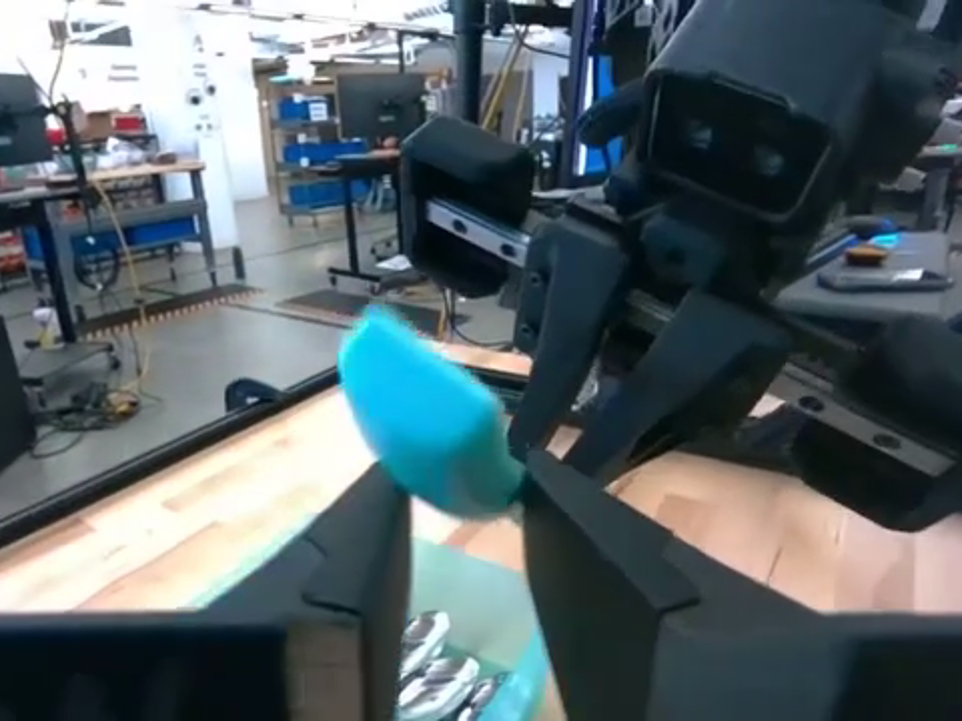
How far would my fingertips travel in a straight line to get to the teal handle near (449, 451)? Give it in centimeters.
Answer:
I'd put it at 2.6 cm.
